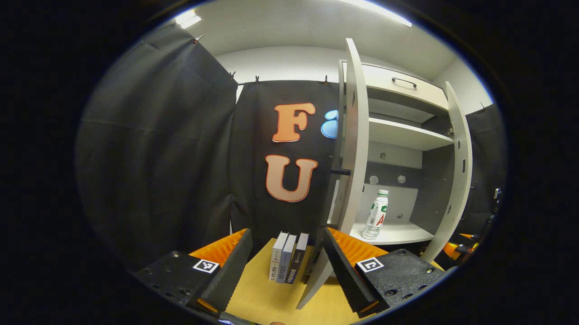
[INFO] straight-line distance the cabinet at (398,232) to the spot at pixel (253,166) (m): 0.861
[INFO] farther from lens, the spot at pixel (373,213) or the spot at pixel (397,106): spot at pixel (397,106)
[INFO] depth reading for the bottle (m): 0.383
